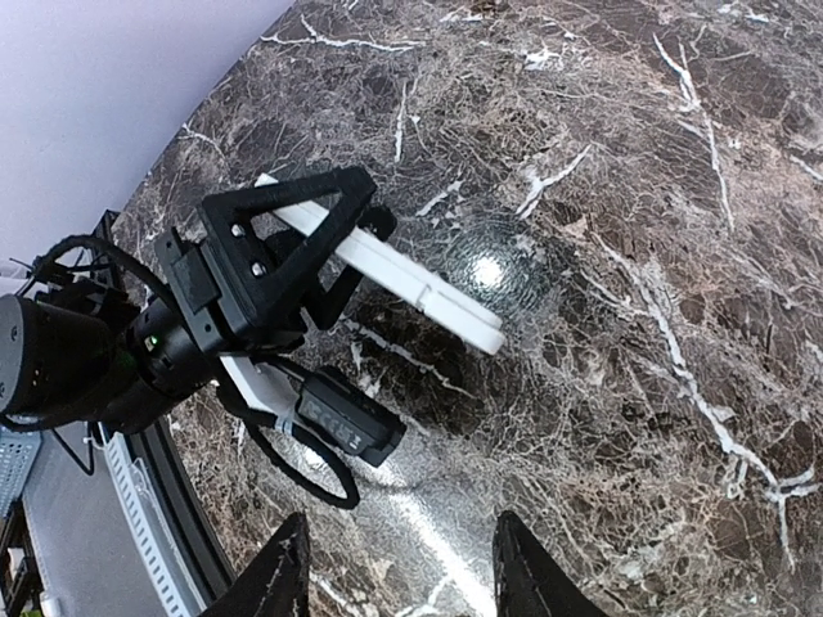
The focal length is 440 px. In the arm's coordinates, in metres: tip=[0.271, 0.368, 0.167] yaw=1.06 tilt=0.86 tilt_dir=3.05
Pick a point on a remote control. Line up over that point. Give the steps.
Remote control: at (437, 293)
Going straight down, the gripper lands at: (521, 481)
Error right in the image: about -0.015 m
Error up in the image: about 0.084 m
Image right, in the arm's axes = (cos(yaw), sin(yaw)) = (cos(1.06), sin(1.06)) = (0.489, 0.872)
Image up, in the arm's axes = (-sin(yaw), cos(yaw)) = (-0.872, 0.489)
Move = error right * image right + error up * image up = -0.015 * (0.489, 0.872) + 0.084 * (-0.872, 0.489) = (-0.081, 0.028) m
Target = tip + move = (0.271, 0.368) + (-0.081, 0.028) = (0.190, 0.396) m
Length of the move = sqrt((-0.081)^2 + 0.028^2) = 0.086 m
Lined up already (within 0.02 m)? 0.086 >= 0.02, so no
